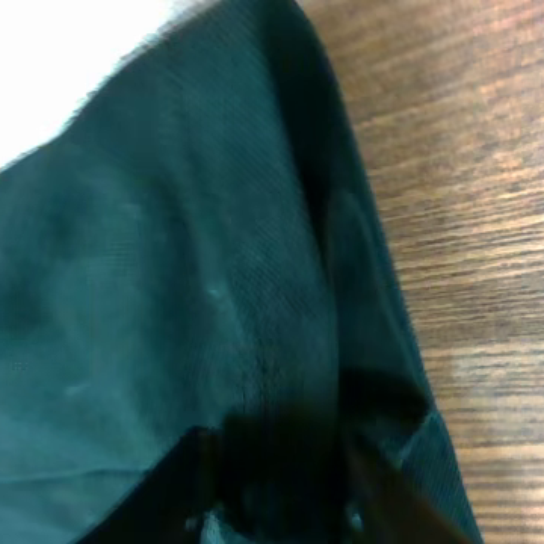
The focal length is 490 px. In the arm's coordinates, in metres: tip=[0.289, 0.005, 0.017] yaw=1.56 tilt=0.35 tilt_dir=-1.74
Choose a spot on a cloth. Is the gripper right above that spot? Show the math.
Cloth: at (144, 293)
Spot straight below the gripper: (314, 373)
Offset right in the picture: about -0.045 m
Offset up in the picture: about 0.016 m
Picture right, in the arm's axes = (cos(yaw), sin(yaw)) = (cos(1.56), sin(1.56)) = (0.011, 1.000)
Picture up, in the arm's axes = (-sin(yaw), cos(yaw)) = (-1.000, 0.011)
Move = offset right * picture right + offset up * picture up = -0.045 * (0.011, 1.000) + 0.016 * (-1.000, 0.011) = (-0.016, -0.045) m
New position = tip + move = (0.289, 0.005) + (-0.016, -0.045) = (0.273, -0.040) m
Length of the move = sqrt((-0.016)^2 + (-0.045)^2) = 0.048 m
Lined up (within 0.02 m)? 0.048 >= 0.02, so no
